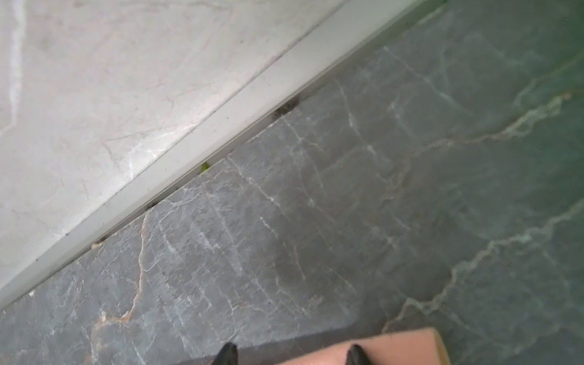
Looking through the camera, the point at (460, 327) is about eight centimetres away.
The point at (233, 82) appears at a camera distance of fourteen centimetres.
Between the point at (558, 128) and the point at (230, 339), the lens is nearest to the point at (558, 128).
